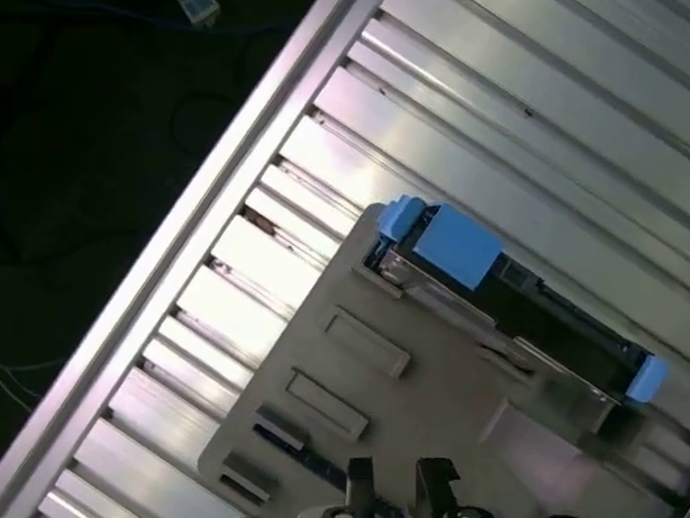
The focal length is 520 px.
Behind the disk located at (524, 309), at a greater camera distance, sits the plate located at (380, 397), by 14.2 centimetres.
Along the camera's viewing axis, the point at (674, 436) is 32.4 centimetres out.
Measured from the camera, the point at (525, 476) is 31.8 centimetres away.
